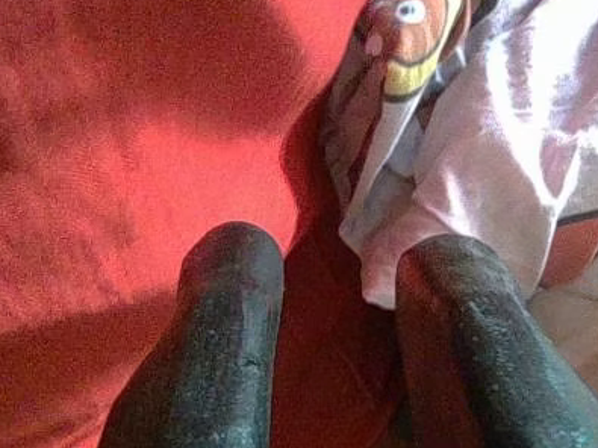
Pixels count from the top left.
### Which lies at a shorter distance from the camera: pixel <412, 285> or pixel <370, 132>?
pixel <412, 285>

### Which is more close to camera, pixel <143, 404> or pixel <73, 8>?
pixel <143, 404>

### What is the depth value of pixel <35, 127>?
104 millimeters

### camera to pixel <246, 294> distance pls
78 millimeters

